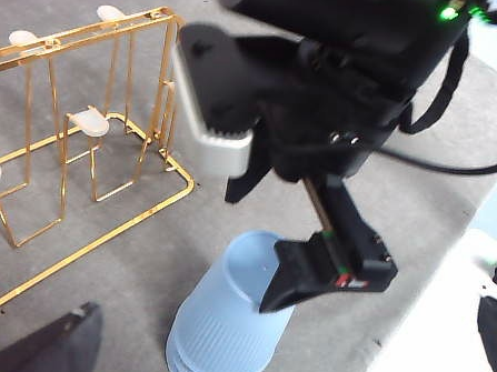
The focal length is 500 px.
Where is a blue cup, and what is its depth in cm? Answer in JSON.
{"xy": [220, 347], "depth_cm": 34.9}
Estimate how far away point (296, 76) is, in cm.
23.8
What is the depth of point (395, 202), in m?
0.633
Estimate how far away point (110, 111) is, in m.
0.575
